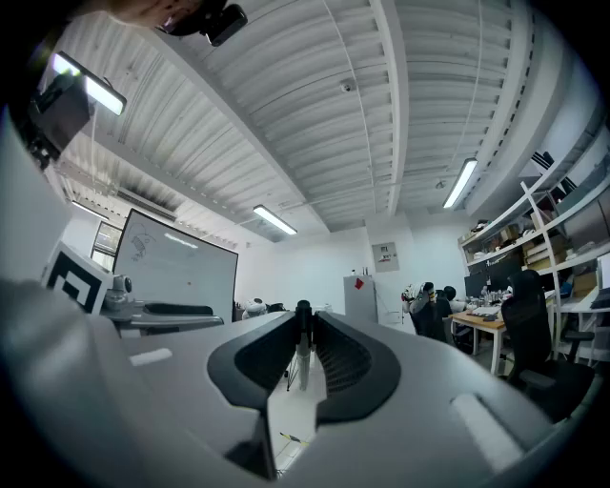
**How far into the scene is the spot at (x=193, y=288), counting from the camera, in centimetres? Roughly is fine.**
The spot at (x=193, y=288) sits about 109 centimetres away.

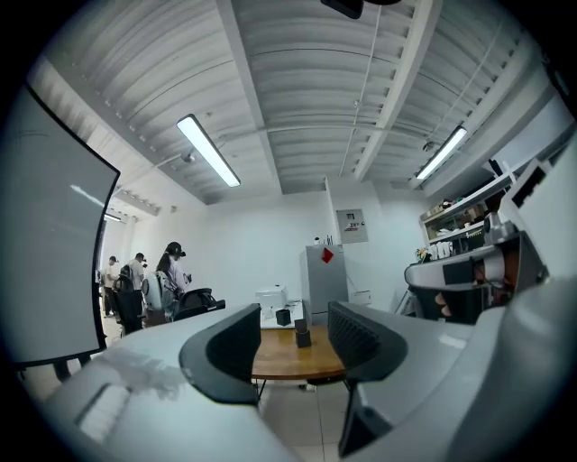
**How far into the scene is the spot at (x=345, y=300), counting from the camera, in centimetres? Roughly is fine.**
The spot at (x=345, y=300) sits about 154 centimetres away.

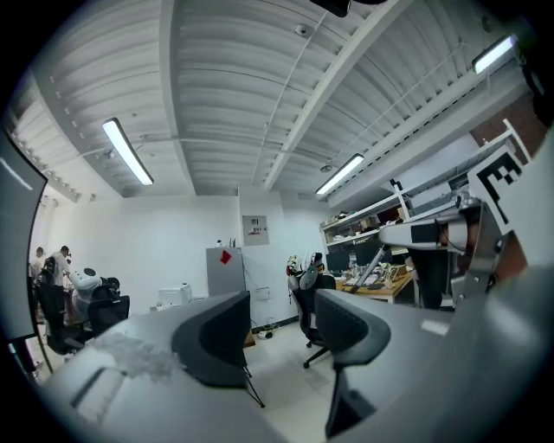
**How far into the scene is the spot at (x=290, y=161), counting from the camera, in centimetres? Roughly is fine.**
The spot at (x=290, y=161) sits about 219 centimetres away.

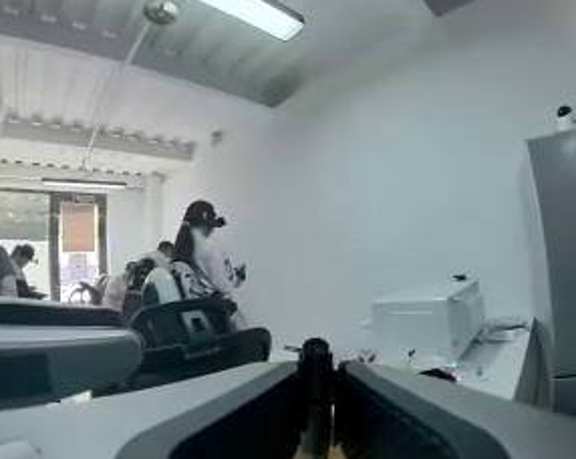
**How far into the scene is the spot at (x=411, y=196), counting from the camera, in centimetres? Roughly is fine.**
The spot at (x=411, y=196) sits about 175 centimetres away.

